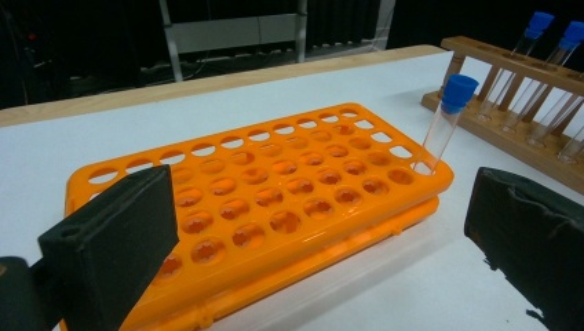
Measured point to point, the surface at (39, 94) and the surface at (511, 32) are 178.8 centimeters apart.
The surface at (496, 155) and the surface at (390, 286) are 21.5 centimeters apart.
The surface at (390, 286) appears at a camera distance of 19.5 centimeters.
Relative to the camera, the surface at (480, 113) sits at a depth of 35.2 centimeters.
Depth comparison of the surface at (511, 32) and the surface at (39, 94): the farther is the surface at (39, 94).
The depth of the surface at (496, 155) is 31.6 centimeters.
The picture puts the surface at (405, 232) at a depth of 23.0 centimeters.
